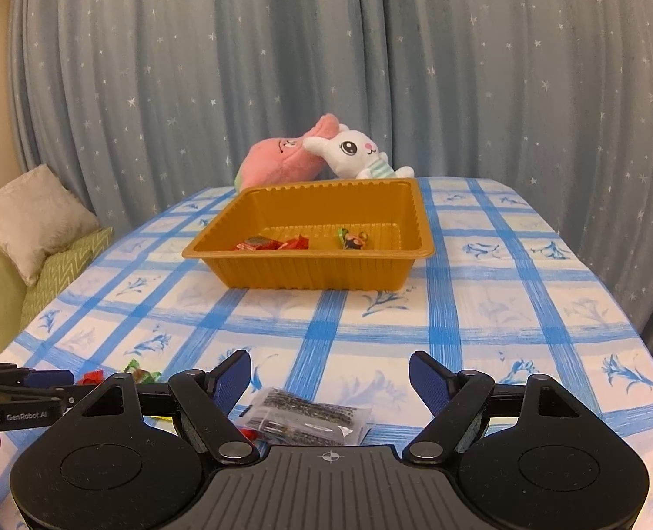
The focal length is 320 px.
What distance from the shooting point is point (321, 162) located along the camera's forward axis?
588 mm

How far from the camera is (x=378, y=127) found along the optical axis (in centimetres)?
72.3

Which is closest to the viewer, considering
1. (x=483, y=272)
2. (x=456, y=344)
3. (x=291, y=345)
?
(x=456, y=344)

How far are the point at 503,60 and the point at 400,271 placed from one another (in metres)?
0.668

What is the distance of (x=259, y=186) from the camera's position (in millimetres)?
503

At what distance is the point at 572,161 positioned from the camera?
620 mm

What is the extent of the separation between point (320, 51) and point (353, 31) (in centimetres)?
8.9

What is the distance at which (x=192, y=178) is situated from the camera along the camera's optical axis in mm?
910

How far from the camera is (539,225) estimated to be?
0.444 meters

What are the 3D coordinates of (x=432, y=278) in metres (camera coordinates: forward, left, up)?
(0.357, -0.120, -0.014)

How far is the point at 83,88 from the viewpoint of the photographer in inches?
31.32

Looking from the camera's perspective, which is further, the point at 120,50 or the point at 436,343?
the point at 120,50

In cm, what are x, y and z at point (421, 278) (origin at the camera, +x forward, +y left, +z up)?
(36.0, -10.8, -1.4)

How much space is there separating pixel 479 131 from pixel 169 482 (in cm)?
85.7

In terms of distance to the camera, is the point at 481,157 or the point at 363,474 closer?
the point at 363,474

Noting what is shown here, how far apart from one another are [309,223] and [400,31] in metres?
0.541

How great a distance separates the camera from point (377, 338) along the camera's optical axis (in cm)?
28.3
